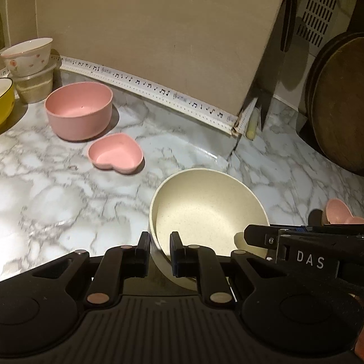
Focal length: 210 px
Determine the physical width of the pink heart dish at (116, 151). (Unit: mm) -> about 79 mm
